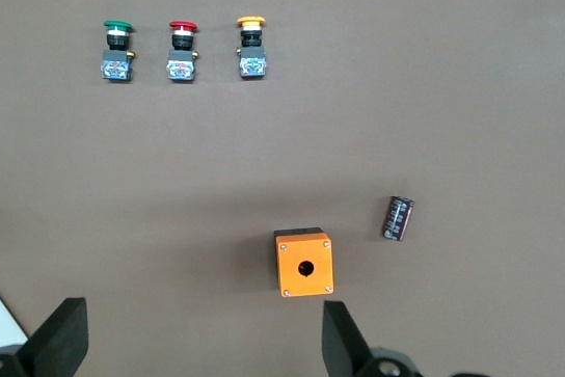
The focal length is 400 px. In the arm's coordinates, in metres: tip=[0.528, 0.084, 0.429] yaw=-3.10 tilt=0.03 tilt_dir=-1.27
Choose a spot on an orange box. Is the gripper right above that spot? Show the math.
Orange box: pixel (304, 264)
Spot straight below the gripper: (227, 180)
Error right in the image ≈ 0.107 m
Error up in the image ≈ -0.115 m
Image right, in the arm's axes = (cos(yaw), sin(yaw)) = (cos(-3.10), sin(-3.10)) = (-0.999, -0.042)
Image up, in the arm's axes = (-sin(yaw), cos(yaw)) = (0.042, -0.999)
Move = error right · image right + error up · image up = 0.107 · (-0.999, -0.042) + (-0.115) · (0.042, -0.999) = (-0.112, 0.110) m
Target = tip + move = (0.528, 0.084) + (-0.112, 0.110) = (0.416, 0.194) m
Length of the move = √((-0.112)² + 0.110²) = 0.157 m
Lined up (within 0.02 m)? 0.157 ≥ 0.02, so no
